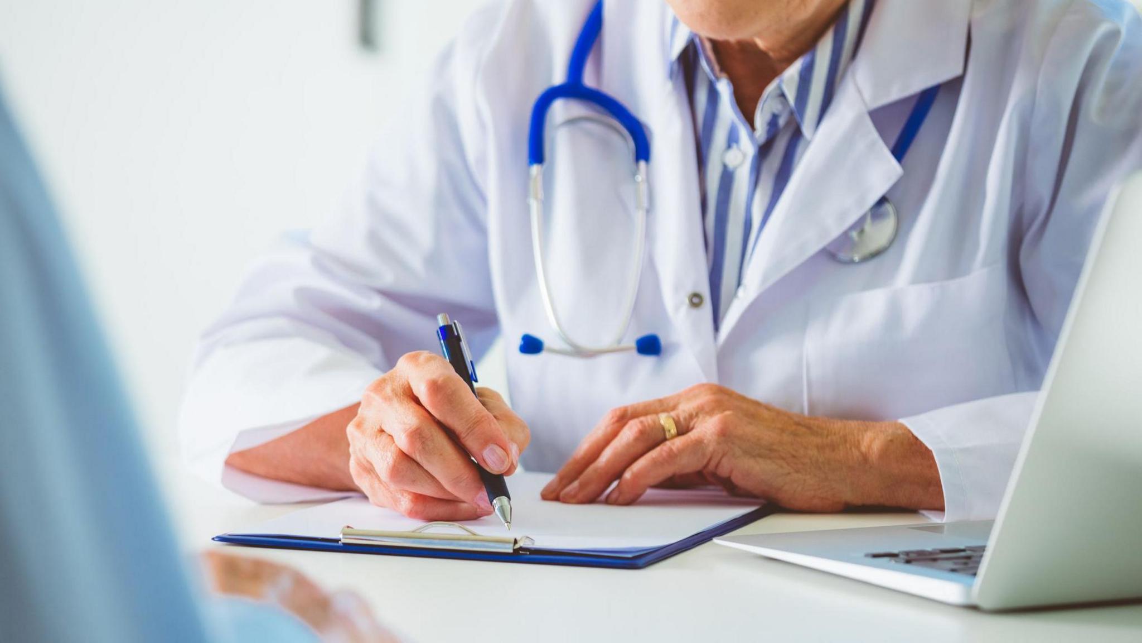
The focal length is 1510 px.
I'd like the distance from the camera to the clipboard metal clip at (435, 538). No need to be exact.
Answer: Maybe 837 millimeters.
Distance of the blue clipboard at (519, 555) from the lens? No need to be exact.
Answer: It's about 814 millimeters away.
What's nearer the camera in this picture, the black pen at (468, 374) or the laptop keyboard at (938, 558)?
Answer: That would be the laptop keyboard.
